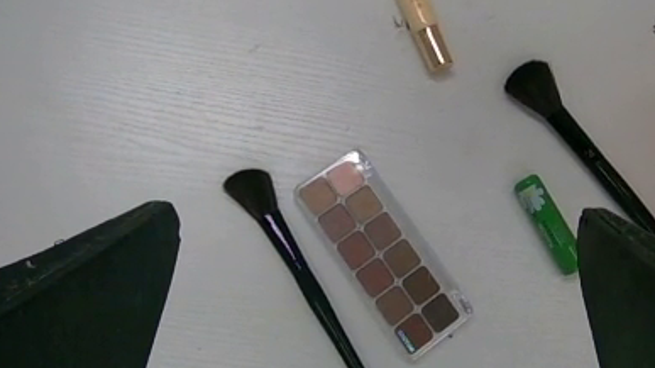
To make more packing room between the gripper and the green tube, which direction should the green tube be pushed, as seen from the camera, left or right? Format: JSON

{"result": "right"}

Rotating the picture 90 degrees counterclockwise, which would sit farther right, the eyeshadow palette or the green tube? Format: JSON

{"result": "the eyeshadow palette"}

Would light from a torch held at the eyeshadow palette have to travel left or right across the picture to reach the green tube? Format: JSON

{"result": "right"}

